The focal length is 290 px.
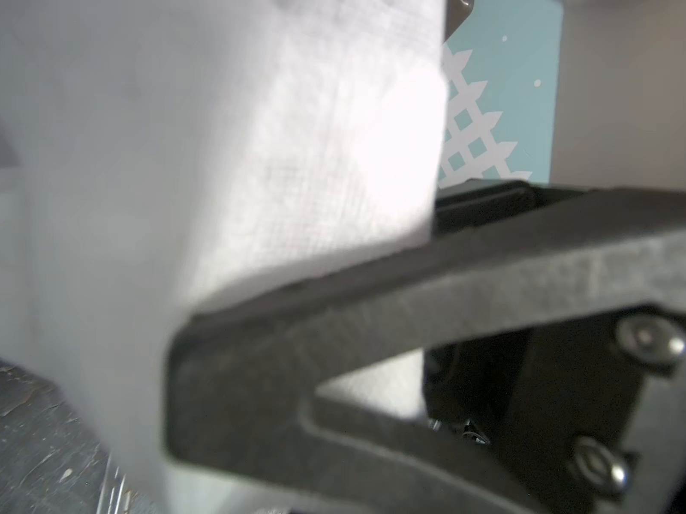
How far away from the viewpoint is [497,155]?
53.5 cm

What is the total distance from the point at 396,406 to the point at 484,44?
0.64 metres

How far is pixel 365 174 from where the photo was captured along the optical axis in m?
0.04

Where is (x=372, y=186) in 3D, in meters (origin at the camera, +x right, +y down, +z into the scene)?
(0.005, -0.010, 0.042)

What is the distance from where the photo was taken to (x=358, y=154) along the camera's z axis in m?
0.04

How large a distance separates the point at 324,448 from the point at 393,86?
4.5cm

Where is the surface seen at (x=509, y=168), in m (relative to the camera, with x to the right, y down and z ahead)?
(0.329, -0.164, 0.529)

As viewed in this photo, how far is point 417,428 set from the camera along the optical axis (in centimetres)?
4.4

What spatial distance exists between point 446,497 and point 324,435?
0.069 feet

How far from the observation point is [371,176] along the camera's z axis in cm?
4.1

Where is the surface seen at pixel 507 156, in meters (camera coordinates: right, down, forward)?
(0.322, -0.184, 0.525)

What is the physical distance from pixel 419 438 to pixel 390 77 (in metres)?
0.05

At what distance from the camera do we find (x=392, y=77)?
4.0cm

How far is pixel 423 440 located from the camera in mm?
42

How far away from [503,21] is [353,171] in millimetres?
620

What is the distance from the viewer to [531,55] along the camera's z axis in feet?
1.47

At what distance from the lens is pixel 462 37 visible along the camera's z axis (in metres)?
0.50
